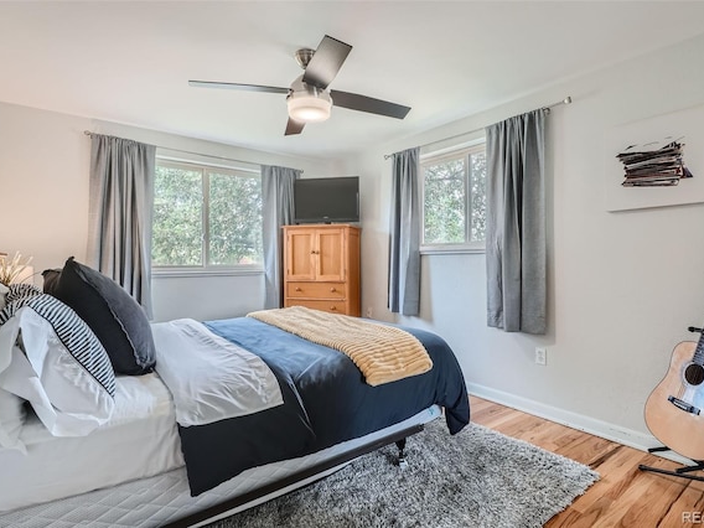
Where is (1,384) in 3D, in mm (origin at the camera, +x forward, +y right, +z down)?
(1094, -973, 337)

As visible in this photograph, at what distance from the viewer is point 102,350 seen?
1365 mm

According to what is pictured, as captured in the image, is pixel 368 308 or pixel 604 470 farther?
pixel 368 308

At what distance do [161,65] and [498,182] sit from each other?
2.48 m

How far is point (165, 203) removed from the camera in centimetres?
387

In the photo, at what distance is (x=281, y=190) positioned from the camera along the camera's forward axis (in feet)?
14.5

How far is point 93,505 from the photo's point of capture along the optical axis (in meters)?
1.18

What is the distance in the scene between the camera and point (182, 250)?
12.9 ft

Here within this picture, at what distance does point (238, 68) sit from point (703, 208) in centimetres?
288

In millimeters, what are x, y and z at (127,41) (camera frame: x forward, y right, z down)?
(2205, -1275, -1265)

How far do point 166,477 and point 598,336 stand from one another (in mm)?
2534

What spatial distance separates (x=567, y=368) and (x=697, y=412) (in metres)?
0.88

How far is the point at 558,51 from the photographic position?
2240mm

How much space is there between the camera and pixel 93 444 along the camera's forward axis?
1165 mm

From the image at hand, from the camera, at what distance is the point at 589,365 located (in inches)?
98.1

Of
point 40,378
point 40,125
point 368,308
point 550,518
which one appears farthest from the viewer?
point 368,308

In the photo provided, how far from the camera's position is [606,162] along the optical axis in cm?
238

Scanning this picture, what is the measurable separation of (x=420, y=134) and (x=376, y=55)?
4.94 ft

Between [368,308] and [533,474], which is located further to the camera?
[368,308]

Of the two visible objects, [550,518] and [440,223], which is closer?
[550,518]

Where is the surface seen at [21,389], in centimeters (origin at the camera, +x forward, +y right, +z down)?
(110, -92, 35)

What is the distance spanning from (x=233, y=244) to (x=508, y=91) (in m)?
3.08

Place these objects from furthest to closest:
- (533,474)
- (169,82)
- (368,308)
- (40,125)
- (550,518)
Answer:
(368,308) > (40,125) > (169,82) > (533,474) > (550,518)
